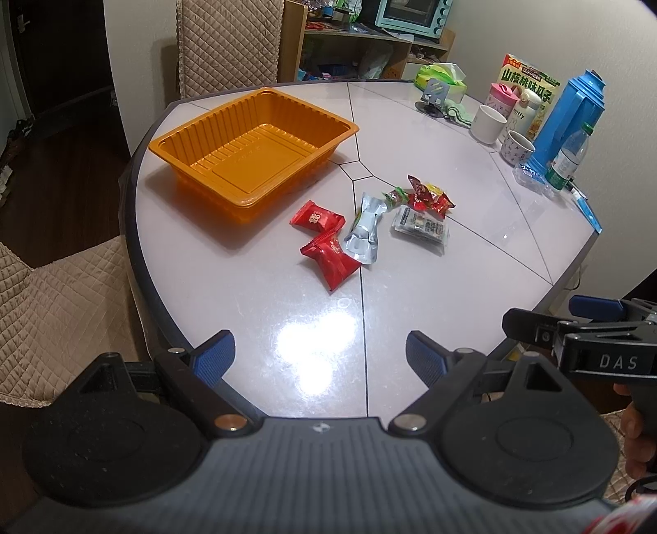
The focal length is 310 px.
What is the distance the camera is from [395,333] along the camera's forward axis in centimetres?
35.2

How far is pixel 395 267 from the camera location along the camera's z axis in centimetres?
40.9

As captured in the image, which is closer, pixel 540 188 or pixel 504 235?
pixel 504 235

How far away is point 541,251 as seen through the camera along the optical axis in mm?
495

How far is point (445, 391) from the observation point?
0.229ft

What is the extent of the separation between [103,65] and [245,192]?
264.3 cm

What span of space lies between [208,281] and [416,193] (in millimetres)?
343

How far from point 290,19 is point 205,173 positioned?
951 millimetres

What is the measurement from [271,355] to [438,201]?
36.0 cm

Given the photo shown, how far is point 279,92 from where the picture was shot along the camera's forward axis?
0.515m

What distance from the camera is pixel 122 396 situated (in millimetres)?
60

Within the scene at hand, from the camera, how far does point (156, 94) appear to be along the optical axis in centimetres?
118.9

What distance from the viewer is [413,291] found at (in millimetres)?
391

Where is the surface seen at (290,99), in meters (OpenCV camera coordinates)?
(-0.058, -0.295, 0.507)

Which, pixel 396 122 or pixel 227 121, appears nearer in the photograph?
pixel 227 121

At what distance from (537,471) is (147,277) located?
398 mm

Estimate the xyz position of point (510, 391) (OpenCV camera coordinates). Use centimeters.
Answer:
(5.0, 3.5, 6.4)

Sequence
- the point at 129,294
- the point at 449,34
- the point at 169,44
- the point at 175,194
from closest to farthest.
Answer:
1. the point at 175,194
2. the point at 129,294
3. the point at 169,44
4. the point at 449,34

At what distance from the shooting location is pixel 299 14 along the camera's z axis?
888 mm

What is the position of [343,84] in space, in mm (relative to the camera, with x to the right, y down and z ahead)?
(61, -483, 745)

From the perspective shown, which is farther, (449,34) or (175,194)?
(449,34)

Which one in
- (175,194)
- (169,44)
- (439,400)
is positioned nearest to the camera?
(439,400)
